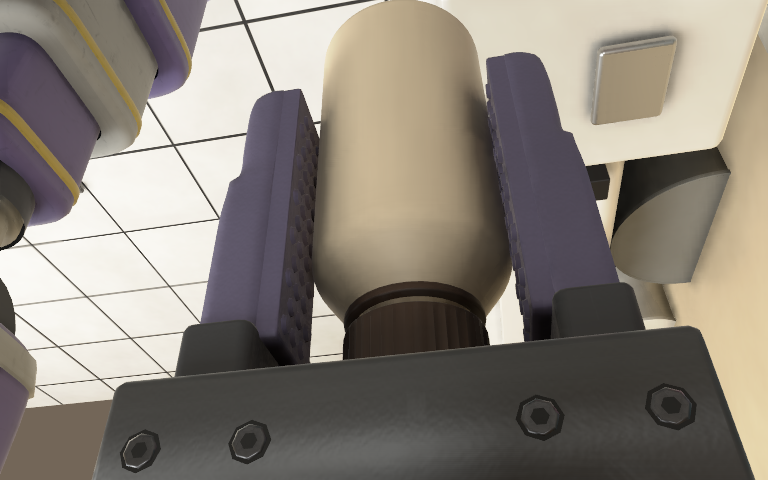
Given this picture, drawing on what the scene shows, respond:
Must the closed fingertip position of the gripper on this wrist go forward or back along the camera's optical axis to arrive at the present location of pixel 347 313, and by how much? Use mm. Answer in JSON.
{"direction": "back", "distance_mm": 25}

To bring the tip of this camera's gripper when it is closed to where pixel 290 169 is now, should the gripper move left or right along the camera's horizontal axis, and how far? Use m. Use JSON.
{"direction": "left", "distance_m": 0.019}

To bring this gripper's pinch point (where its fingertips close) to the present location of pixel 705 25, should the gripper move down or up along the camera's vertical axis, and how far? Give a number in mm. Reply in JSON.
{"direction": "up", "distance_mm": 138}

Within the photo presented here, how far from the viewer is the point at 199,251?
194.7 centimetres

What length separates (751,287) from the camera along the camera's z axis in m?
1.104

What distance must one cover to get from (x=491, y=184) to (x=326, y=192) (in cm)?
2.9

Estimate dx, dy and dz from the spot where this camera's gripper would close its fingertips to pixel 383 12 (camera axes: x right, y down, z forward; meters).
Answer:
(-0.003, -0.020, 0.004)

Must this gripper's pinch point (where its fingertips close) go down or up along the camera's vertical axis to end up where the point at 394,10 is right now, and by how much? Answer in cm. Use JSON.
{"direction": "up", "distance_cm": 2.1}

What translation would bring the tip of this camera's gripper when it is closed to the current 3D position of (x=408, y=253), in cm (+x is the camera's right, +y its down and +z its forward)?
(0.1, 3.0, -3.0)

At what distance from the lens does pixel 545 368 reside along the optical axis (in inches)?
2.68

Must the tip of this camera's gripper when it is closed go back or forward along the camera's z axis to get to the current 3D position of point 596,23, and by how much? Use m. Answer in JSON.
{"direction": "forward", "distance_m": 0.354}

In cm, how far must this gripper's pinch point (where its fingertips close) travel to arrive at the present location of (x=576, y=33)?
41.1

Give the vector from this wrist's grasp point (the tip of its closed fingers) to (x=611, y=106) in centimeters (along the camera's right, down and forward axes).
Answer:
(18.9, -8.5, 40.3)

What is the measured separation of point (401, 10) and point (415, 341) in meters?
0.074

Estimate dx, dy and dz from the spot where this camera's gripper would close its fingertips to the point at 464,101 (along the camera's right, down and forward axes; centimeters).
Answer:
(1.2, 0.1, -0.8)

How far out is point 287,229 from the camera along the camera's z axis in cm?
10.2

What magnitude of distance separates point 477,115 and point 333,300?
4.5 centimetres

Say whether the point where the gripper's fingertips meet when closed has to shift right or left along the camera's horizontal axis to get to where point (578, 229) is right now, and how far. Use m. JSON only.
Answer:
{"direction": "right", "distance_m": 0.025}

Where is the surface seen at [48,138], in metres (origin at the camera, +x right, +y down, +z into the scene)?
(-0.317, -0.096, 0.594)

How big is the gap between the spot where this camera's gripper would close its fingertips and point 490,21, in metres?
0.385
